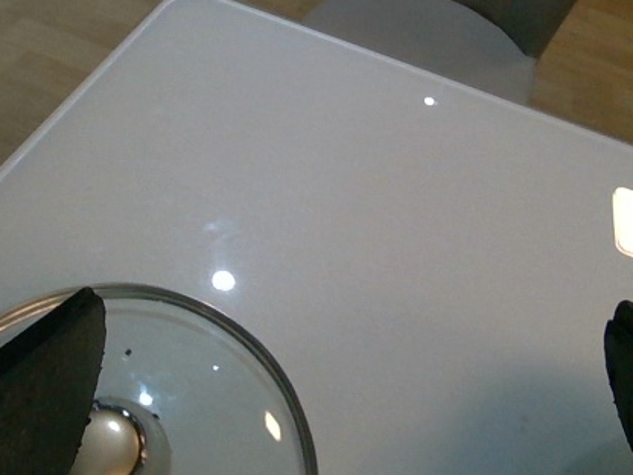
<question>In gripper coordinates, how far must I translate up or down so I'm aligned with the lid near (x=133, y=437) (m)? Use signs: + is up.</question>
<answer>-0.177</answer>
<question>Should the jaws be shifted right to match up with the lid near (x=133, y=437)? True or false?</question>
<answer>False.</answer>
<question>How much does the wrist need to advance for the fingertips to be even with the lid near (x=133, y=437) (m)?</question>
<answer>0.112</answer>
